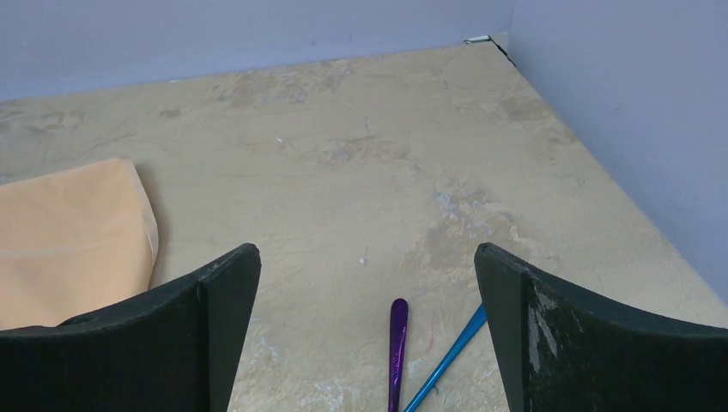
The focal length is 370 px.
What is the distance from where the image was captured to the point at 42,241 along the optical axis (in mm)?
291

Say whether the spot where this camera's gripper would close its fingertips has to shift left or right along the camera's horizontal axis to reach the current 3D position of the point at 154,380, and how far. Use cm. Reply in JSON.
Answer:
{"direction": "left", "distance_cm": 4.4}

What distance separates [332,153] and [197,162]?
0.128 m

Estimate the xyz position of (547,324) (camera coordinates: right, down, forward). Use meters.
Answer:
(0.043, 0.028, 0.091)

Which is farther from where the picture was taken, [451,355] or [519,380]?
[451,355]

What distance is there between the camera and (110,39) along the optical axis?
0.425 m

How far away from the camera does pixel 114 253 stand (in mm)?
283

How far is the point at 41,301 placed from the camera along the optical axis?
258 mm

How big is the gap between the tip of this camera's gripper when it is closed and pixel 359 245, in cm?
13.8

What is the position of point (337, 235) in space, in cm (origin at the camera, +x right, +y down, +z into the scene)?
(-2.6, 1.8, 29.3)

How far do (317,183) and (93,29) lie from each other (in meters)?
0.332

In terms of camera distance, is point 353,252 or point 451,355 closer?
point 451,355

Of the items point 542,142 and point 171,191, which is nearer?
point 171,191

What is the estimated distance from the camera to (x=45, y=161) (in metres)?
0.353

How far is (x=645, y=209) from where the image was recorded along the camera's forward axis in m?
0.332

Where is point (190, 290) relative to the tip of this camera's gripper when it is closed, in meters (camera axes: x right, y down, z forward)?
(-0.045, 0.005, -0.055)

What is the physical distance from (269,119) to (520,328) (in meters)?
0.348

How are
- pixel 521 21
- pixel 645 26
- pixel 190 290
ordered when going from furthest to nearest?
pixel 521 21 > pixel 645 26 > pixel 190 290

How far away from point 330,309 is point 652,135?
313 millimetres

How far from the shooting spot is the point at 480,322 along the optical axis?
24.5cm

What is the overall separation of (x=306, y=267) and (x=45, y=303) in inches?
7.19

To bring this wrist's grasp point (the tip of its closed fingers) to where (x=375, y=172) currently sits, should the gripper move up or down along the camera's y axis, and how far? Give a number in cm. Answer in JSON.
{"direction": "up", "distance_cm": 5.1}

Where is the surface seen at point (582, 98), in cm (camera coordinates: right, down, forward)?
(22.8, -12.3, 40.0)

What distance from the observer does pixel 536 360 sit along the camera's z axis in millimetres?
97

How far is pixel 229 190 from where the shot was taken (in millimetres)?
326

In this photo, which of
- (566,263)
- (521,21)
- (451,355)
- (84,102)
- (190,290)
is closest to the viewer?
(190,290)

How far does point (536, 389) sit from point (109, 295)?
281 millimetres
